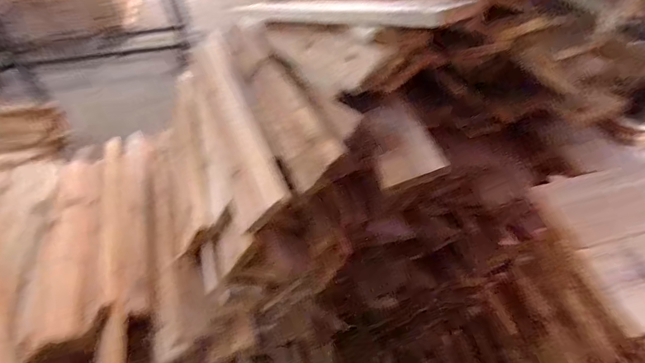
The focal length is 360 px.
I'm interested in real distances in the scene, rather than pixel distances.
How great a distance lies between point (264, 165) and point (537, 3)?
55.7 centimetres

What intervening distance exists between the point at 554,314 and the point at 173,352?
59.6 centimetres

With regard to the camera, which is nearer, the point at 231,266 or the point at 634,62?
the point at 231,266

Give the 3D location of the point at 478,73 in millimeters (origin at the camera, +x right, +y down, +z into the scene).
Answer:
(265, -183, 614)

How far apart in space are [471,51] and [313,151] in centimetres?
32.3

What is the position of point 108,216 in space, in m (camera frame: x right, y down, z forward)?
(-0.450, 0.075, 0.759)

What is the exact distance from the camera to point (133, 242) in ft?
2.296

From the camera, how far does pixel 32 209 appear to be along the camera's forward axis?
0.828 m

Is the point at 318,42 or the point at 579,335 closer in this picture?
the point at 579,335

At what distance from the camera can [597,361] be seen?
45.0 cm

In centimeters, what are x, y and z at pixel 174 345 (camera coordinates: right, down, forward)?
(-25.0, 27.8, 60.8)

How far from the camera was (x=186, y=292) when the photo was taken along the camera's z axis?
2.056ft

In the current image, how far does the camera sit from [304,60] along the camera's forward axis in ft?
1.998

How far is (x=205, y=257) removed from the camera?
575 mm

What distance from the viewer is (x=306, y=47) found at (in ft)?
2.031

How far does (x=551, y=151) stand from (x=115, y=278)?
0.795 metres

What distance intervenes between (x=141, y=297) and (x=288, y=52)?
51.1cm

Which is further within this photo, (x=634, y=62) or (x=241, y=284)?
(x=634, y=62)

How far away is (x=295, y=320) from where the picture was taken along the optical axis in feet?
3.310

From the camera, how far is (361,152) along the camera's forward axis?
1.679 feet

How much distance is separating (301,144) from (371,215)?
23.1cm
